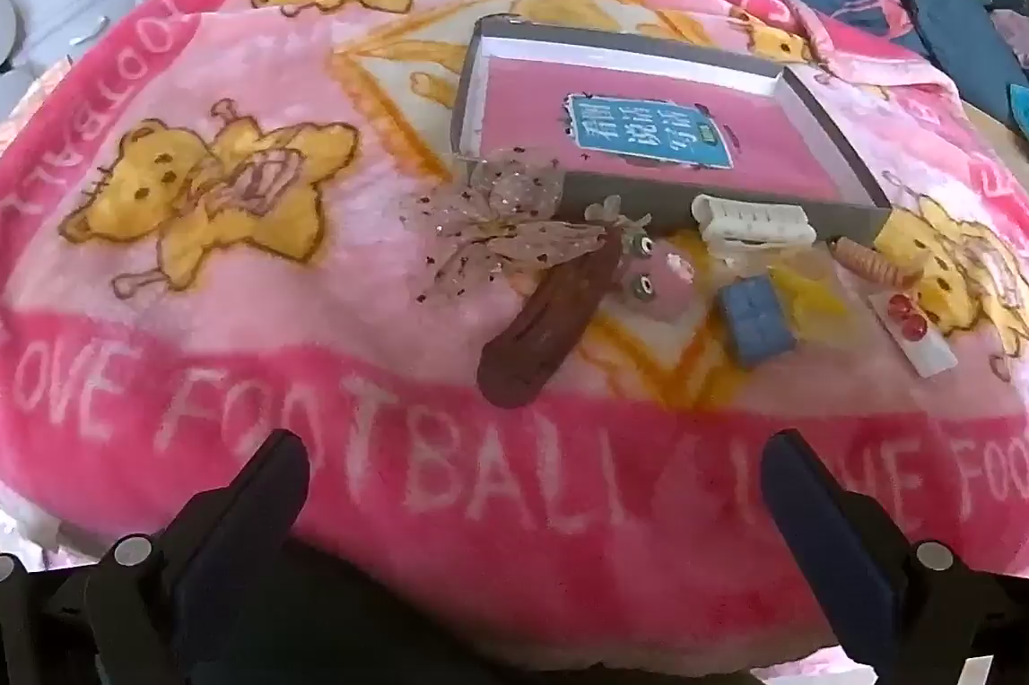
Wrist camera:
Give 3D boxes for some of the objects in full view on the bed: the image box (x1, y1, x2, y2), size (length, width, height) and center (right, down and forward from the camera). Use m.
1. brown eggplant toy: [477, 230, 623, 409], [0.099, 0.032, 0.017], [0.019, -0.012, 0.269] m
2. blue block: [717, 276, 796, 369], [0.042, 0.029, 0.023], [0.125, -0.008, 0.273] m
3. pink toy with eyes: [618, 230, 696, 322], [0.036, 0.036, 0.030], [0.073, -0.033, 0.282] m

